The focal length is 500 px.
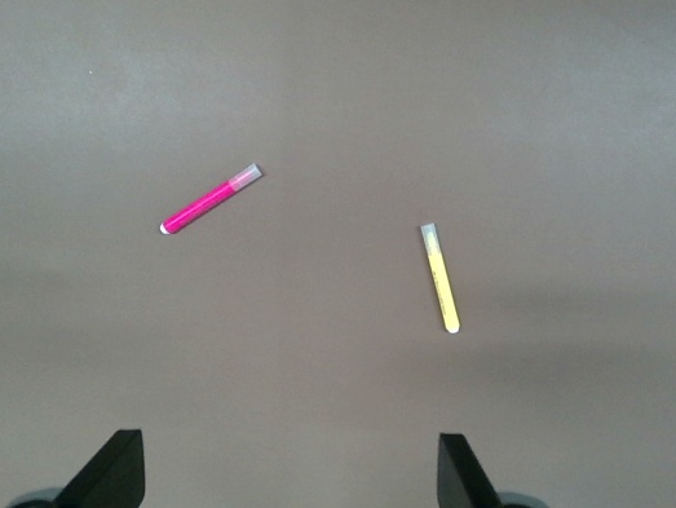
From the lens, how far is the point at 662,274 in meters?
0.593

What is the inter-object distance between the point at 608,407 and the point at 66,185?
0.709 metres

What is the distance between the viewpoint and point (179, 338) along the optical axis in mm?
607

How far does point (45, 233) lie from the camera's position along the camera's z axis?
58.6 cm

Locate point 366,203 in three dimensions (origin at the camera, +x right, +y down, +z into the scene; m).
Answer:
(0.033, -0.058, 0.580)

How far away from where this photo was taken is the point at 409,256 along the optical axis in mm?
591

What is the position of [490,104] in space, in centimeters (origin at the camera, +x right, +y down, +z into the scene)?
(17.0, -16.7, 56.2)

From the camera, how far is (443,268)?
591 mm

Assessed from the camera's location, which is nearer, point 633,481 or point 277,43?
point 277,43

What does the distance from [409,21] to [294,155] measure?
0.629 ft

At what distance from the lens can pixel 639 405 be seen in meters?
0.620

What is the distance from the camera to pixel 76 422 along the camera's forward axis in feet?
2.048

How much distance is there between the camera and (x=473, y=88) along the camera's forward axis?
1.833 ft

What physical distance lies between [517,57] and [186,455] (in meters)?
0.621

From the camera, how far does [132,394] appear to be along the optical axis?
2.031 feet

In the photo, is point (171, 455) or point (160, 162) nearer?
point (160, 162)

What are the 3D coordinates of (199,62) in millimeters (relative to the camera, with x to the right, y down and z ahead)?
(-154, -213, 555)

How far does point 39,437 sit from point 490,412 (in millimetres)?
576

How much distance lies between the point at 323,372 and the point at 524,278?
266mm

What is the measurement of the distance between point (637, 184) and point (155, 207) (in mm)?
557

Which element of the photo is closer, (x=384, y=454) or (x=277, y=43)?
(x=277, y=43)
